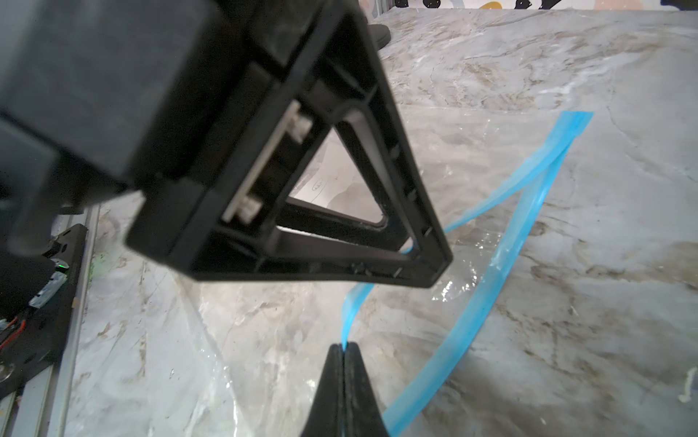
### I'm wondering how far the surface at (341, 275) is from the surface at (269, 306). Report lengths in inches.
5.4

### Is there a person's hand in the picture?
No, no hand is visible.

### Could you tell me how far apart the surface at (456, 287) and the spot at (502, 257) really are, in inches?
1.5

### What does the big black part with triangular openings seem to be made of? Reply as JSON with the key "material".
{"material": "plastic"}

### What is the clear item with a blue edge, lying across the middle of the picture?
A clear plastic bag

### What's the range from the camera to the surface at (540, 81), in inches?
10.7

